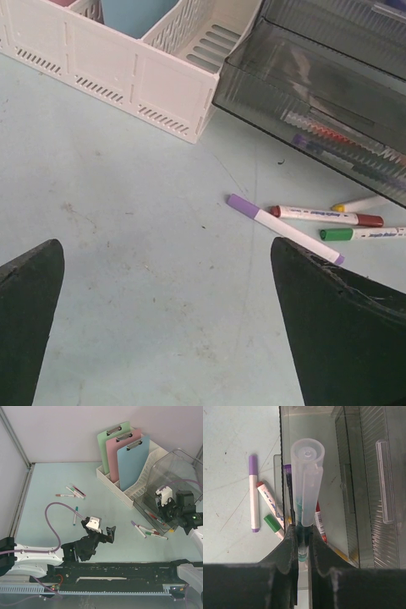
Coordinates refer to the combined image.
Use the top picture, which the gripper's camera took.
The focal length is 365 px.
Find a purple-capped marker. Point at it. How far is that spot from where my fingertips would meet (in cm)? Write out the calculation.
Where the fingertips would meet: at (165, 247), depth ≈ 14.9 cm
Purple-capped marker: at (283, 229), depth ≈ 35.2 cm
Ahead = object depth − fingertip depth = 35.2 − 14.9 = 20.3 cm
Right of the fingertips ≈ 11.2 cm
Down from the fingertips ≈ 0.6 cm
Straight-line distance = √(ahead² + right² + down²) = √(20.3² + 11.2² + 0.6²) = 23.2 cm
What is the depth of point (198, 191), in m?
0.368
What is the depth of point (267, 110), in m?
0.334
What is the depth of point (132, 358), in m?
0.270
